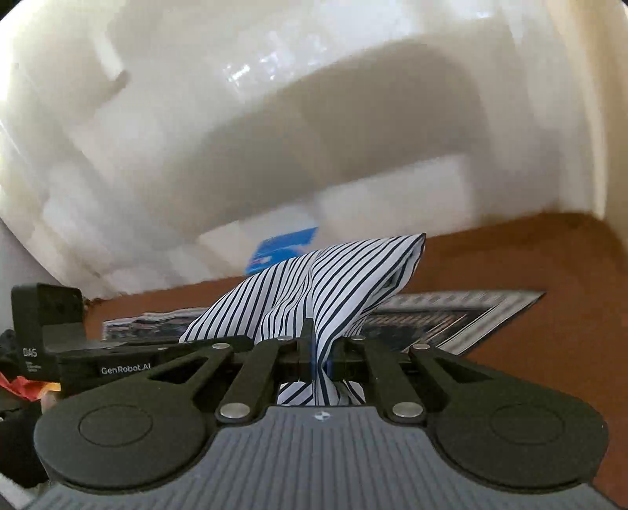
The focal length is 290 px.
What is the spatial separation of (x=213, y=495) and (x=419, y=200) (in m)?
0.461

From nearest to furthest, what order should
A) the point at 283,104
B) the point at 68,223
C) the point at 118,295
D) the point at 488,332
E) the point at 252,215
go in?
the point at 488,332
the point at 283,104
the point at 252,215
the point at 68,223
the point at 118,295

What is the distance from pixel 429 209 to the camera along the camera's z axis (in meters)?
0.445

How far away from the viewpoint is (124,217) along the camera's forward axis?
0.624 meters

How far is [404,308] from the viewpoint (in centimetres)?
36.0

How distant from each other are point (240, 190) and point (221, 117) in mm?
142

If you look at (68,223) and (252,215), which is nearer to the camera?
(252,215)

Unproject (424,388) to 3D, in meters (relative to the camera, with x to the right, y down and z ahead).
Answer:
(0.029, 0.036, 0.069)

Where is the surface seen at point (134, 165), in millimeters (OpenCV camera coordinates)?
(-375, -186, 505)

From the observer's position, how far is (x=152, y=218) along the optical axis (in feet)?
1.991

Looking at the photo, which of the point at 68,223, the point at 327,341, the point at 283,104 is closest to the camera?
the point at 327,341

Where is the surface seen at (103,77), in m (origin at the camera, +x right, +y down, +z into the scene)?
(-0.391, -0.328, 0.357)

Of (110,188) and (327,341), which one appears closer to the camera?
(327,341)

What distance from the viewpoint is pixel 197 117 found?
418 millimetres

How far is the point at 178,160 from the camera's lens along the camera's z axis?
0.483 metres

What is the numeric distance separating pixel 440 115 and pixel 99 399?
42.2cm

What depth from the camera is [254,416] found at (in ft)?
0.183

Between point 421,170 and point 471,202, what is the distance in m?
0.097

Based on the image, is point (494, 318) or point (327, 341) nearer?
point (327, 341)

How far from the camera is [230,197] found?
52.8 cm

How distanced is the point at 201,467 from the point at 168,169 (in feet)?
1.870

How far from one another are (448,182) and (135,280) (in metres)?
0.909

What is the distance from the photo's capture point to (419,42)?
0.275 m
